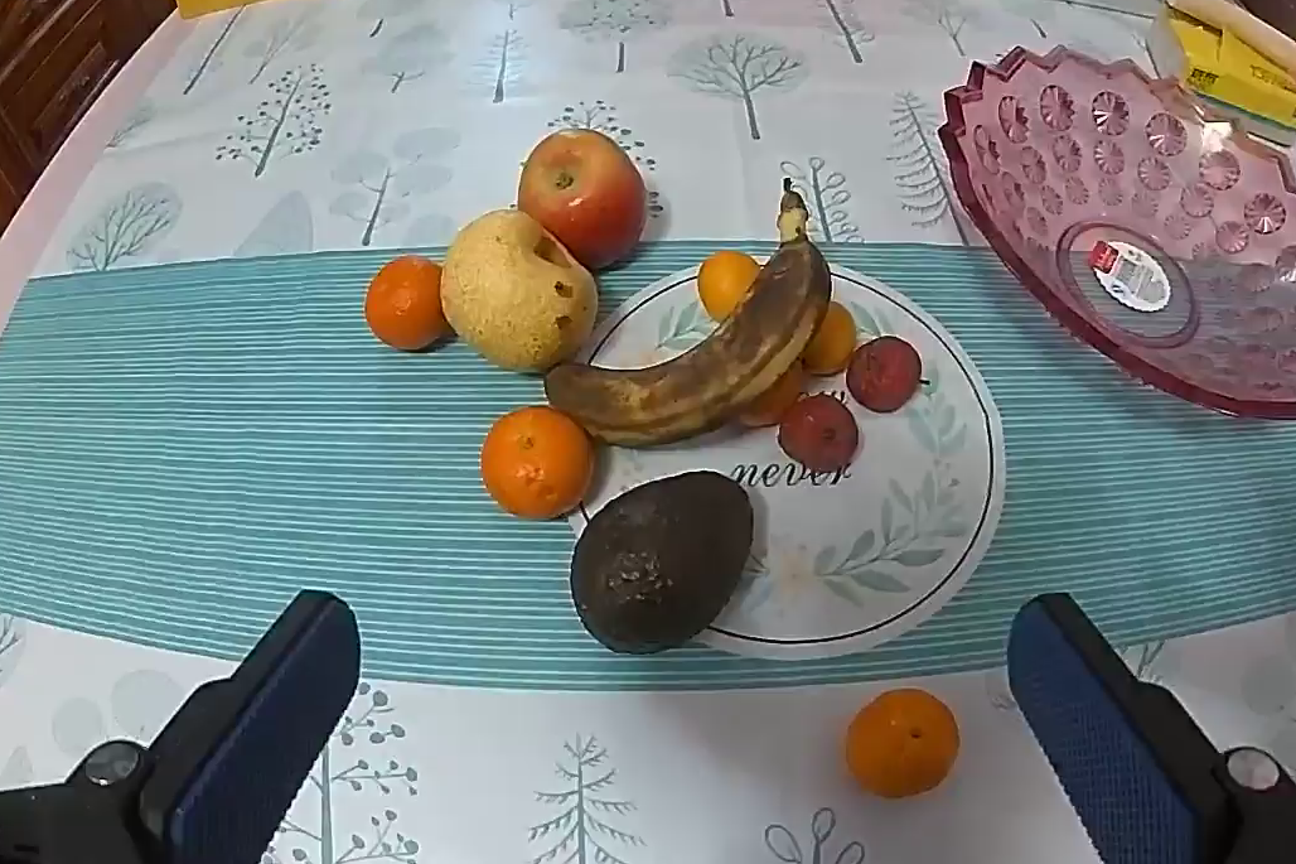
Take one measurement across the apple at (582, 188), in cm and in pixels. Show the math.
True span ≈ 6.8 cm
Opposite edges: (535, 147), (639, 238)
Apparent span = √((639 - 535)² + (238 - 147)²) = 138 px
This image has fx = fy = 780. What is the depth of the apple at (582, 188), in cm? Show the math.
Distance from the camera = focal length × true span / apparent span = 780 × 6.8 / 138 = 38.4 cm
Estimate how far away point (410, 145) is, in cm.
45.4
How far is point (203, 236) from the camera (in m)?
0.41
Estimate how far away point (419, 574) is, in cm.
30.1
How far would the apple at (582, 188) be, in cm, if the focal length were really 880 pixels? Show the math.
Distance from the camera = focal length × true span / apparent span = 880 × 6.8 / 138 = 43.4 cm
